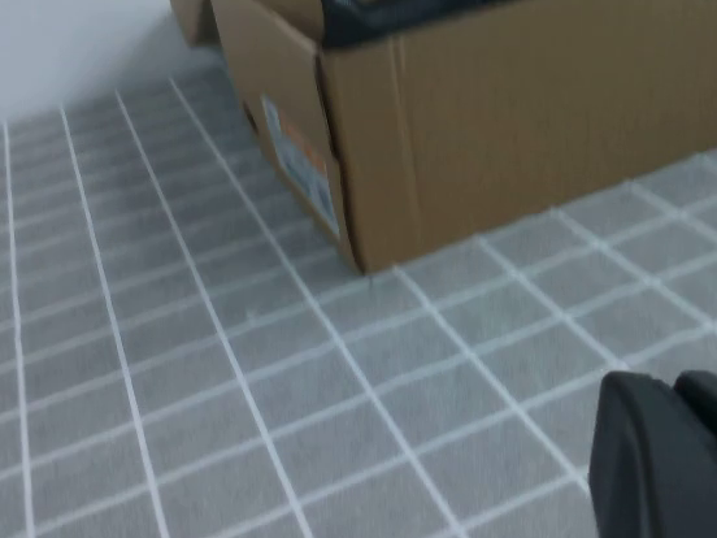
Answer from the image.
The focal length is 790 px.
<question>From the camera, how far is the point at <631, 330>?
[A] 48.8 cm
[B] 24.8 cm
[C] 68.4 cm
[D] 34.8 cm</question>
<answer>D</answer>
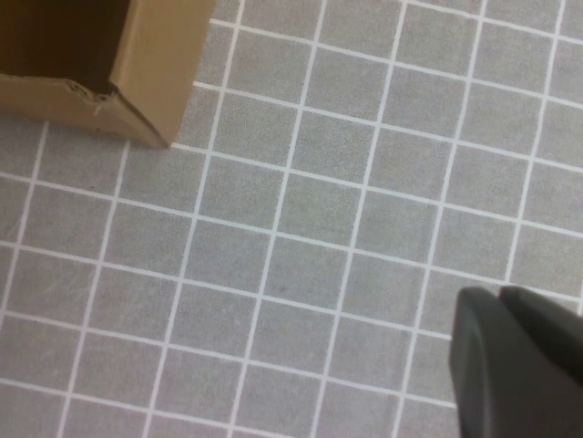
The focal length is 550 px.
<question>From the camera, how far is the point at <239, 216>?
[A] 9.2 cm
[B] 21.5 cm
[C] 32.9 cm
[D] 14.1 cm</question>
<answer>C</answer>
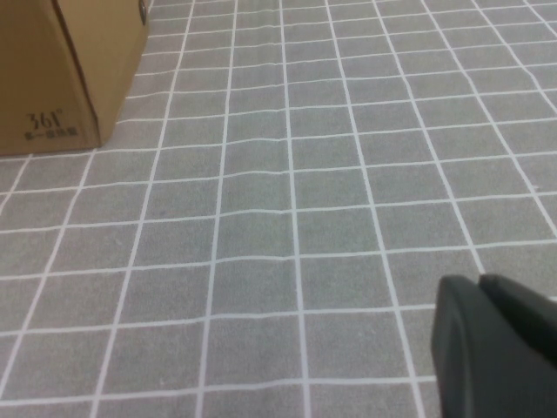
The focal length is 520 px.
<question>From the camera, how far is the point at <459, 97>?
[A] 24.2 cm
[B] 40.2 cm</question>
<answer>B</answer>
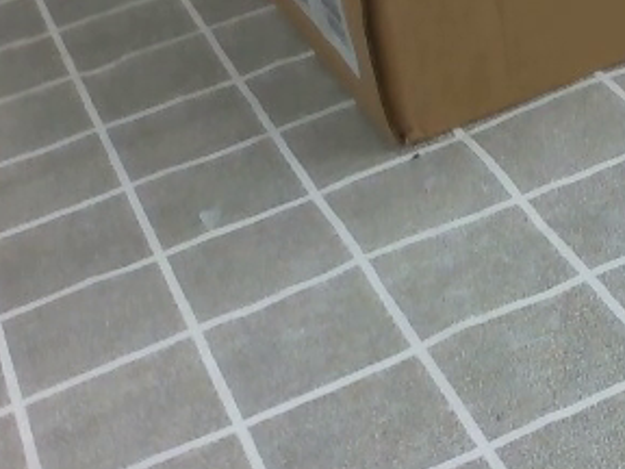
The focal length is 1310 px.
<question>From the camera, how far is the point at <146, 155>?
[A] 42.8 cm
[B] 90.7 cm
[C] 20.2 cm
[D] 9.5 cm</question>
<answer>A</answer>
